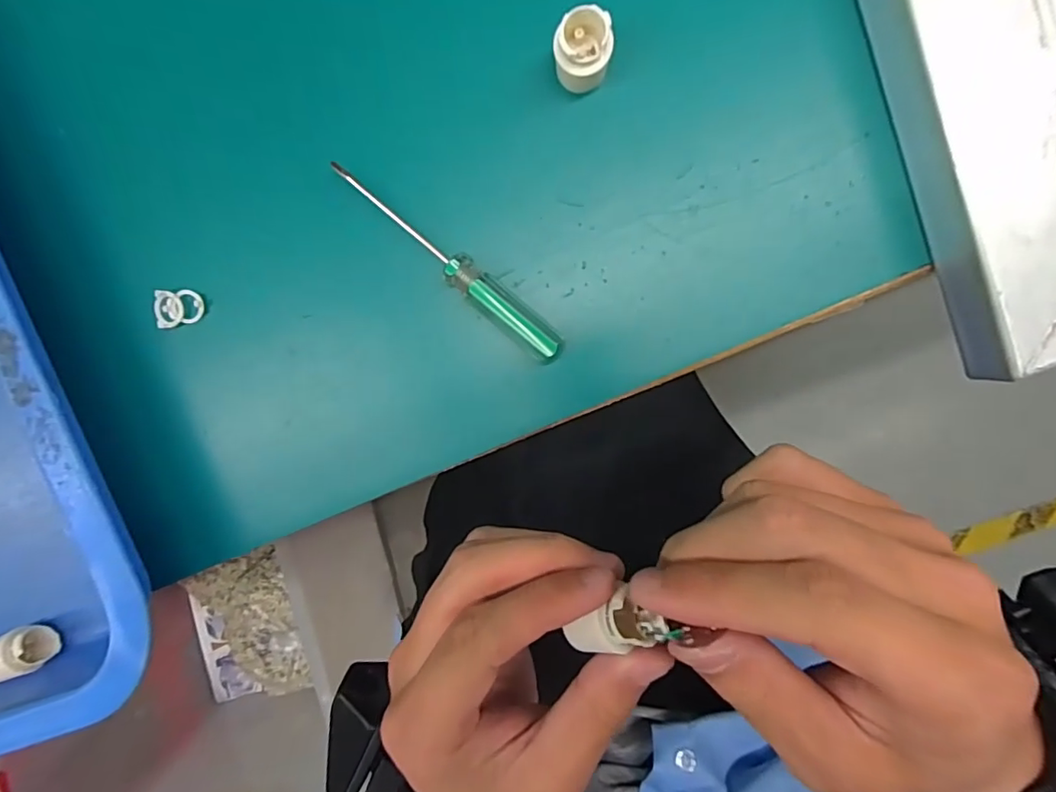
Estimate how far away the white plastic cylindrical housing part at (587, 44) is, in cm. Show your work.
Opposite edges: (583, 4), (583, 94)
True size: about 3.3 cm
Size in pixels = 94 - 4 = 90 px
Focal length: about 540 px
Depth = focal length * true size / size in pixels = 540 * 3.3 / 90 = 19.8 cm
